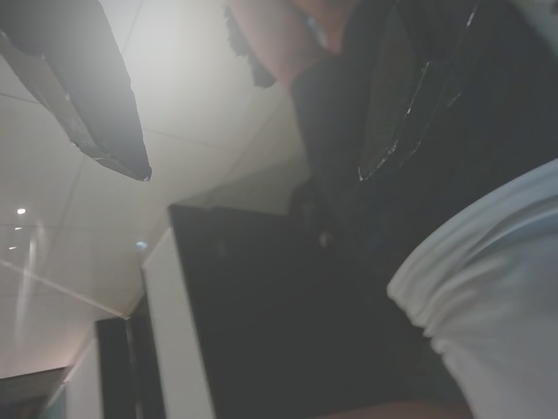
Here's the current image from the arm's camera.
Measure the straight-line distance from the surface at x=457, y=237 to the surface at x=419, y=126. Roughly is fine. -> Looks like 278 millimetres.
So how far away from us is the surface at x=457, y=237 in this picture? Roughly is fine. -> About 322 millimetres.
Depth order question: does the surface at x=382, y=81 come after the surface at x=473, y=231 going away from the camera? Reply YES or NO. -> NO
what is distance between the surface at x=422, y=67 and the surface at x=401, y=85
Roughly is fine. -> 8 millimetres
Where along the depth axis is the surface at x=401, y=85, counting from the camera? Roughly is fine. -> Approximately 76 millimetres.
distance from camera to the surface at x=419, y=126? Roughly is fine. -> I'd say 81 millimetres.
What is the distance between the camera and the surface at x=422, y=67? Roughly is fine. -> That's 68 millimetres.
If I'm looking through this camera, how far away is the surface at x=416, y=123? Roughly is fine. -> Its depth is about 81 millimetres.
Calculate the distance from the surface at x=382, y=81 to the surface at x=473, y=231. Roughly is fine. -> Best guess: 274 millimetres.
